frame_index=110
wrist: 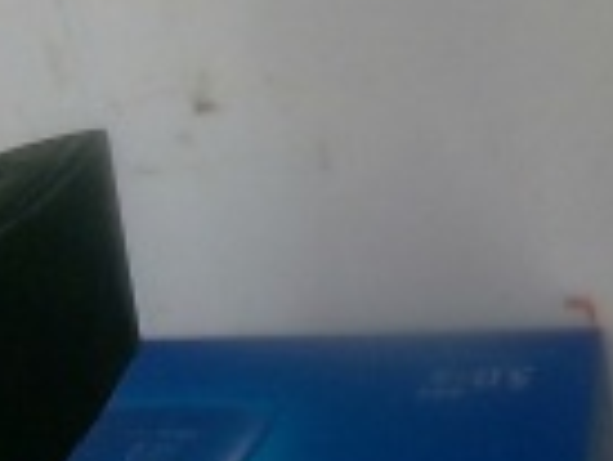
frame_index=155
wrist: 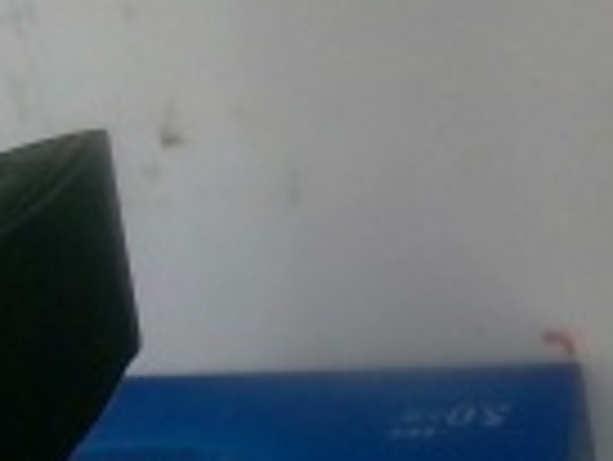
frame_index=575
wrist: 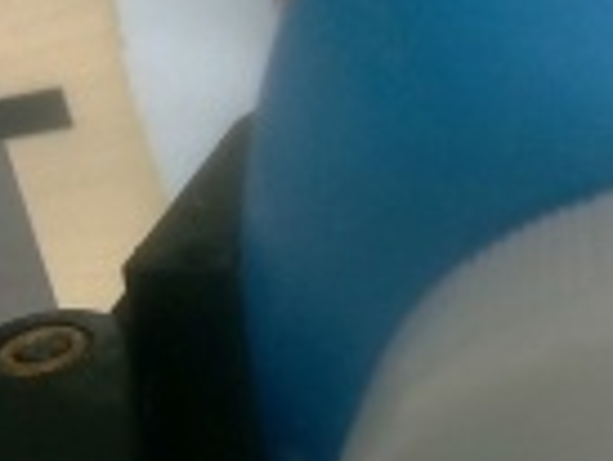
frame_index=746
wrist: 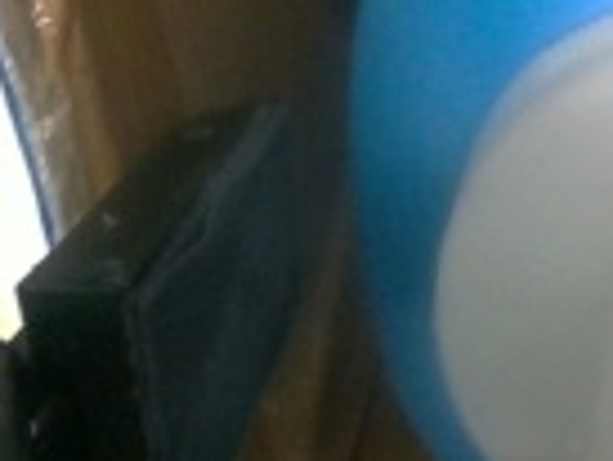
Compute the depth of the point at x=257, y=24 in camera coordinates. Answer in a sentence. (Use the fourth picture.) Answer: It's roughly 13.7 centimetres from the lens.
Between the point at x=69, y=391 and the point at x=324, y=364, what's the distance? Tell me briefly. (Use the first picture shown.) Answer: Roughly 23.2 centimetres.
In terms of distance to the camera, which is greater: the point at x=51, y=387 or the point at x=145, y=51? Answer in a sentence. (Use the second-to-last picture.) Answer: The farther one is the point at x=145, y=51.
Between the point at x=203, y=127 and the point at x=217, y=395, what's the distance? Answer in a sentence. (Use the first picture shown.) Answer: They're about 8.4 centimetres apart.
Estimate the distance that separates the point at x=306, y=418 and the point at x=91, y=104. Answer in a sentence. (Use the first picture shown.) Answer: My estimate is 12.4 centimetres.
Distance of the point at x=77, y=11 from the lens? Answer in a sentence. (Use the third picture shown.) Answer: The point at x=77, y=11 sits about 49.5 centimetres away.
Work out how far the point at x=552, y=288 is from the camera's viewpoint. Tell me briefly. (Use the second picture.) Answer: Depth: 29.2 centimetres.
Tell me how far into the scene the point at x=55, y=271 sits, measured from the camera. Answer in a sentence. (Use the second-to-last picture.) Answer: I'd say 55.3 centimetres.
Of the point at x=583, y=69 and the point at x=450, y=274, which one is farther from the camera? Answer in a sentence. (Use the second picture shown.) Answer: The farther one is the point at x=450, y=274.
